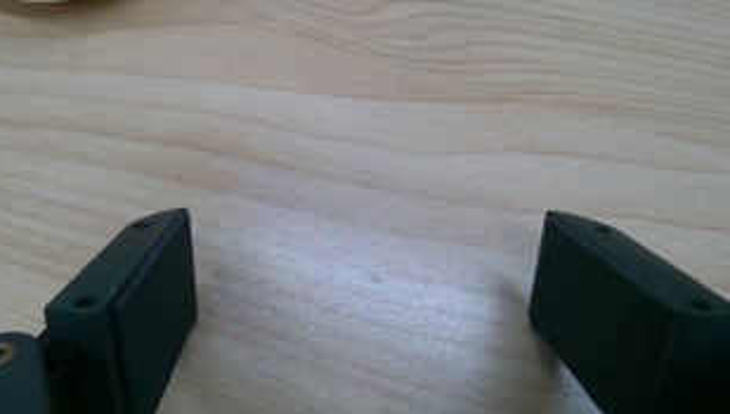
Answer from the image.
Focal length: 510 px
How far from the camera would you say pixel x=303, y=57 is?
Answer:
I'd estimate 13.9 centimetres.
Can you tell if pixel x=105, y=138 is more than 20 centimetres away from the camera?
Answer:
Nope.
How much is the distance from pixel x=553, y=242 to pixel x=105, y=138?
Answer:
Around 10.2 centimetres, point to point.
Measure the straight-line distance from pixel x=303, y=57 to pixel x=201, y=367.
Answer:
roughly 8.4 centimetres
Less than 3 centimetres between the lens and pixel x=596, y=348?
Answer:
Nope.
